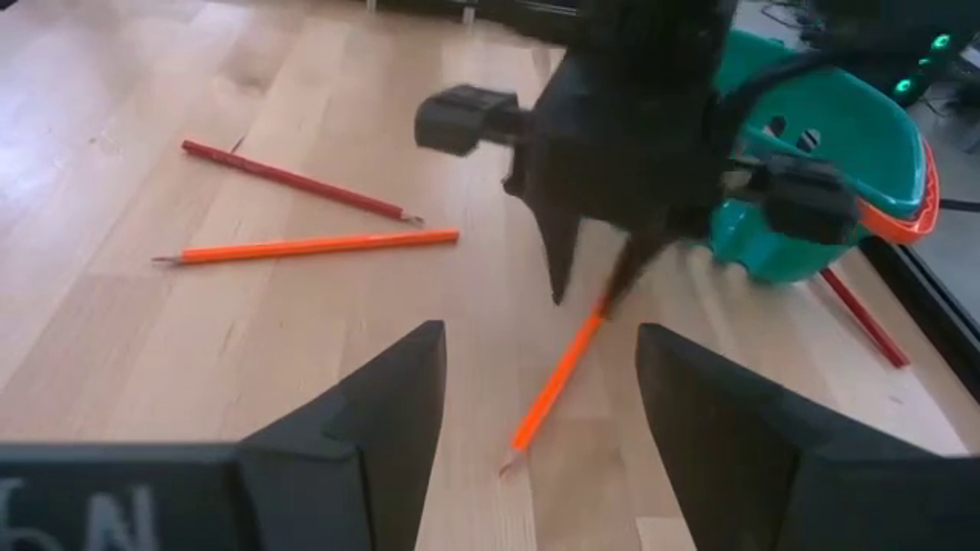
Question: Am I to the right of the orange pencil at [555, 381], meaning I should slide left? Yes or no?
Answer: No.

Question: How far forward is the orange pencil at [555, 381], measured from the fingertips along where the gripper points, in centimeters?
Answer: Still 13.3 cm.

